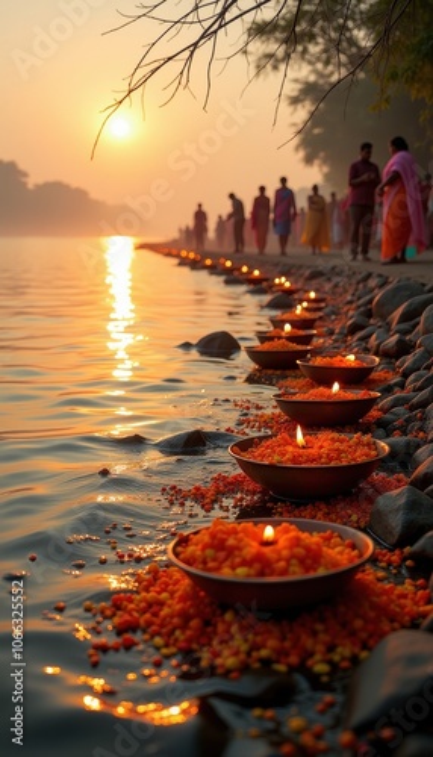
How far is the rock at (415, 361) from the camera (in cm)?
758.2
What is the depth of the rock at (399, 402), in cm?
657.4
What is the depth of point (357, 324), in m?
10.766
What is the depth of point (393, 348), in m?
8.516
